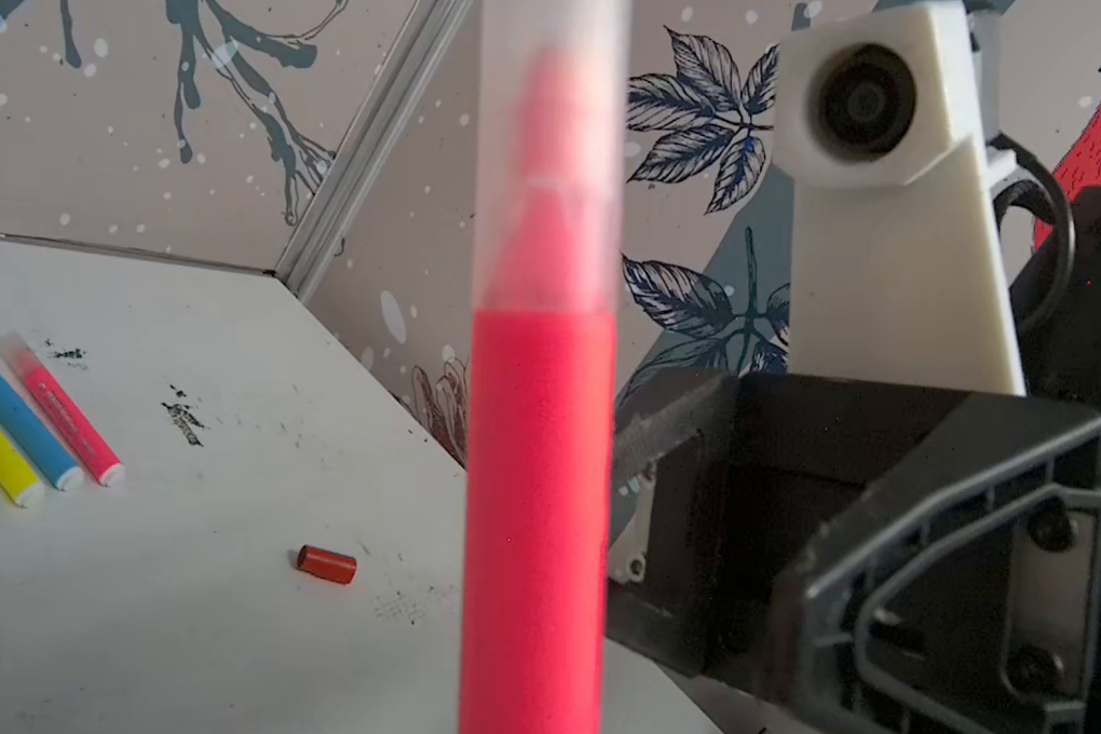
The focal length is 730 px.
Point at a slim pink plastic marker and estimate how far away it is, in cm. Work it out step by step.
Location: (554, 63)
Edges: (469, 463), (609, 468)
Span in pixels = √((609 - 469)² + (468 - 463)²) = 140 px
Real span ≈ 1.4 cm
Depth = focal length × real span / span in pixels = 730 × 1.4 / 140 = 7.3 cm
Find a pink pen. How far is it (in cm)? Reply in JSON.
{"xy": [36, 377], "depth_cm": 47.6}
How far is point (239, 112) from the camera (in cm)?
75.5
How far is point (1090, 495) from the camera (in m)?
0.119
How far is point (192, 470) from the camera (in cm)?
51.2
